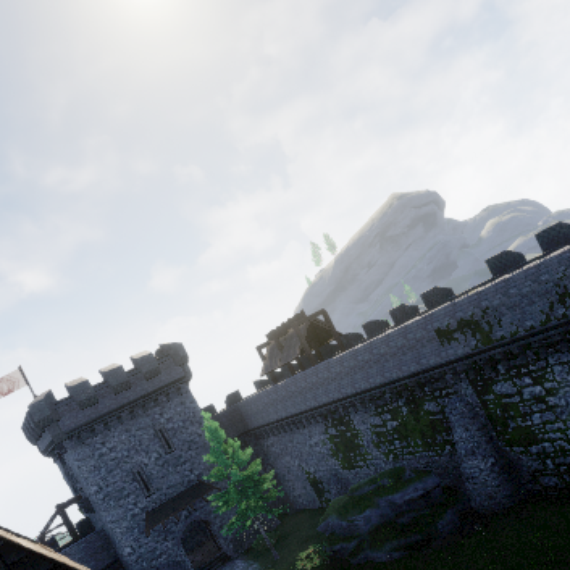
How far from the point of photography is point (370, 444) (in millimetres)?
32403

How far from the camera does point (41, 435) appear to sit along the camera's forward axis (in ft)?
129

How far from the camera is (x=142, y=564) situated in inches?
1369

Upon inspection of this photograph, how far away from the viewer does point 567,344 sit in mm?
20216

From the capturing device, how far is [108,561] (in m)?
36.6

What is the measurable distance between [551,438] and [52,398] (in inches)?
1249

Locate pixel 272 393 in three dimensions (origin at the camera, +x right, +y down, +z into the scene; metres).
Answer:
(-0.94, 8.63, 39.16)

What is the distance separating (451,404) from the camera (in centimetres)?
2551

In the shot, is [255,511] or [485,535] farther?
[255,511]

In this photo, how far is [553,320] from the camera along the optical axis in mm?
20031

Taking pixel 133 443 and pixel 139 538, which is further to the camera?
pixel 133 443

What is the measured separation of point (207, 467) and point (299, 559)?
1225cm

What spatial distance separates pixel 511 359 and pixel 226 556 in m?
27.7

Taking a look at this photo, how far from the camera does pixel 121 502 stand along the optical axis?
118ft

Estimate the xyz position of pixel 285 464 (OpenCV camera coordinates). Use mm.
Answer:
(25, 15558, 42372)

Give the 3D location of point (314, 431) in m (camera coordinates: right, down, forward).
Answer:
(2.20, 11.19, 37.24)

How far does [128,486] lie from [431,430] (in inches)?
884

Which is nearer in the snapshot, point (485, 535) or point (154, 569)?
point (485, 535)

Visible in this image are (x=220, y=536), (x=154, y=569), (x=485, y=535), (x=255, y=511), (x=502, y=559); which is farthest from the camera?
(x=220, y=536)

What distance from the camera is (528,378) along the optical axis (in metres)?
22.1

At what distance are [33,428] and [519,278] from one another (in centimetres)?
3581

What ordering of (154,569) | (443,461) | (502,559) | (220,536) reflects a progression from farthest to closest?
(220,536) → (154,569) → (443,461) → (502,559)

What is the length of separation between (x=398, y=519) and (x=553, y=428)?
9.11m
